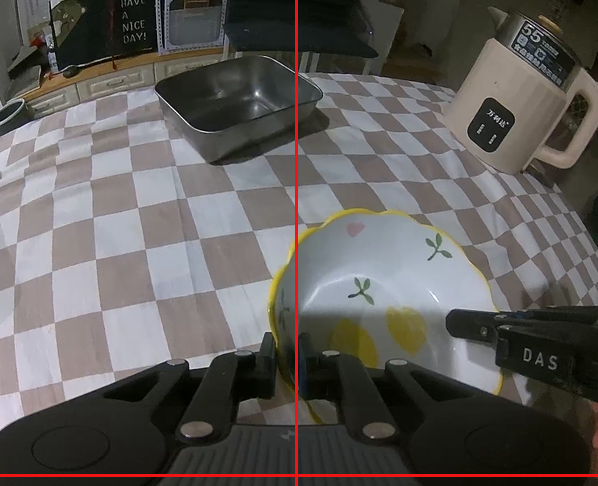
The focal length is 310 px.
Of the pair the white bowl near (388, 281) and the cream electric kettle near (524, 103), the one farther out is the cream electric kettle.
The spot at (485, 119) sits 32 cm from the camera.
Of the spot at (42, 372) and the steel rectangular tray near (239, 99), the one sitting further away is the steel rectangular tray near (239, 99).
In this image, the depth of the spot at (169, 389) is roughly 7 cm.
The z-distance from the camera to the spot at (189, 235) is 21 cm.
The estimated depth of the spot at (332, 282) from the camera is 20 cm.
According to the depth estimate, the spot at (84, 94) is 135 cm from the camera.
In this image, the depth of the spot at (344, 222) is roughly 19 cm.
